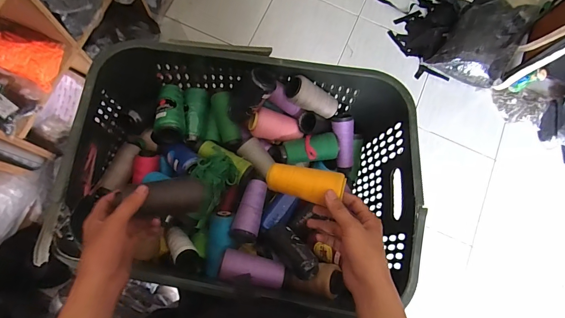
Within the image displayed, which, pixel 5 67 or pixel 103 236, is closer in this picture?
pixel 103 236

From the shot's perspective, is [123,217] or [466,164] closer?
[123,217]

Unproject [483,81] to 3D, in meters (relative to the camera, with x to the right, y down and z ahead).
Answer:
(0.833, -0.320, 1.416)

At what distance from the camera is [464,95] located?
149.9 cm

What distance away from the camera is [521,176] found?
4.760ft

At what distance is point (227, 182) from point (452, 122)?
1258 millimetres

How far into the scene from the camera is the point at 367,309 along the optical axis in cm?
38.7

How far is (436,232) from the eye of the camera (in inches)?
52.99

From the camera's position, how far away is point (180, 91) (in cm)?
67.6

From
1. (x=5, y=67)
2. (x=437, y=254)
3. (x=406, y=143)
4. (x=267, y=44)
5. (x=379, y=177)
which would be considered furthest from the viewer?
(x=267, y=44)

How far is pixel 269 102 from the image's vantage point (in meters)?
0.681

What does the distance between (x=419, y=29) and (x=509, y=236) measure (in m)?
0.950

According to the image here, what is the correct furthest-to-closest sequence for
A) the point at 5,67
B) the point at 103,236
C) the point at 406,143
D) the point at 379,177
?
the point at 5,67 > the point at 379,177 > the point at 406,143 > the point at 103,236

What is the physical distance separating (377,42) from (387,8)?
0.563ft

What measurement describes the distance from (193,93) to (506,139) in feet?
4.514

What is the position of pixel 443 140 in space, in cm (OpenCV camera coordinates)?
(68.0, -7.8, 144.4)

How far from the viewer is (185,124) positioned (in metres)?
0.638

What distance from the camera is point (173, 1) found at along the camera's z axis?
4.874 feet

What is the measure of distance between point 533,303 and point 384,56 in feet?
3.840

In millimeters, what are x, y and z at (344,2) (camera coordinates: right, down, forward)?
(284, -715, 1565)

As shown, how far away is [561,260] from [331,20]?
4.536ft

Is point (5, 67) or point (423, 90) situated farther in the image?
point (423, 90)

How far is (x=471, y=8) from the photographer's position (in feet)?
4.795
